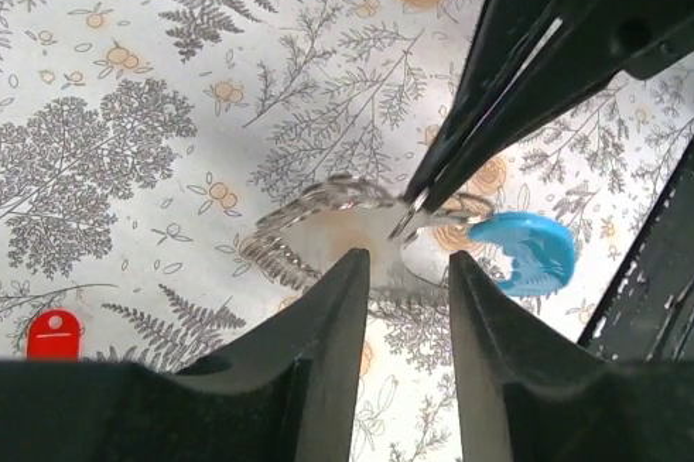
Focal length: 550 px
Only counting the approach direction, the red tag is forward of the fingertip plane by 3.4 cm.
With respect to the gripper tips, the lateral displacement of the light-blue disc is 4.7 cm to the right.
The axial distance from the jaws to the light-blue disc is 3.0 cm.
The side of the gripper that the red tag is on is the left.
